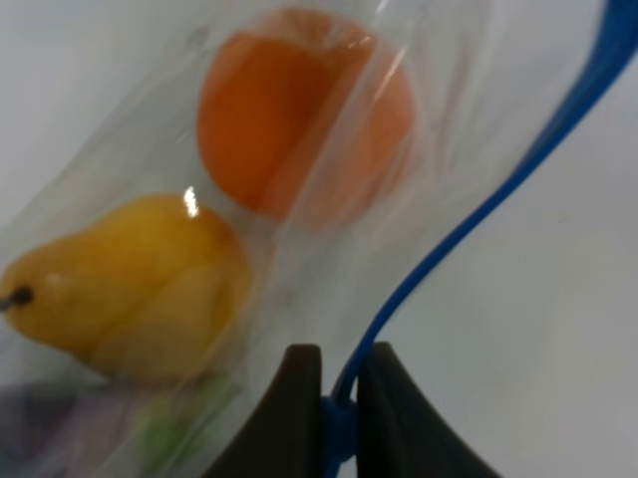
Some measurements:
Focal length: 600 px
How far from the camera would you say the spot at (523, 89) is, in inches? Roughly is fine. 9 in.
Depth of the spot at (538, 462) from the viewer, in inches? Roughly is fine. Close to 8 in.
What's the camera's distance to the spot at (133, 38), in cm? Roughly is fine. Roughly 27 cm.
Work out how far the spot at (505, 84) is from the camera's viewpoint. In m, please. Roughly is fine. 0.23 m.
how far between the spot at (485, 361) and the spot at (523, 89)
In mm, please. approx 102 mm
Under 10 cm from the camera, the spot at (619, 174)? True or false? false
